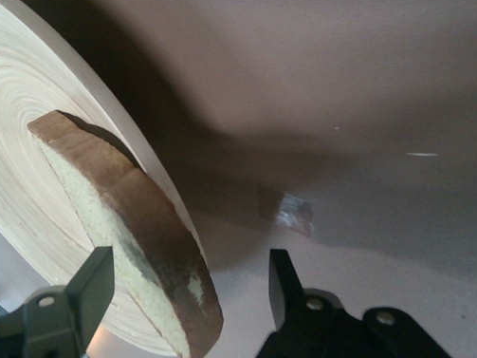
Q1. how much do we shift the wrist sideways to center the fingers on the bread at (125, 213)
Give it in millimetres. A rough figure will do.
A1. 26 mm to the left to line up with the bread at (125, 213).

